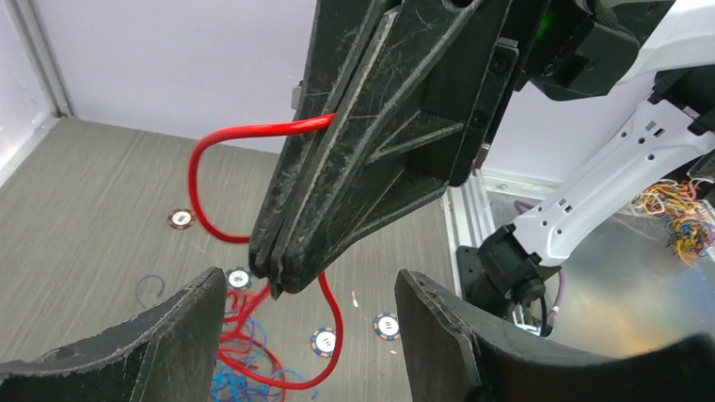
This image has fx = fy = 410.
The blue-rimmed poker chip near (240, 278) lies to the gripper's left.
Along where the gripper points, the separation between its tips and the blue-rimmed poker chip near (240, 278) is 0.23 m.
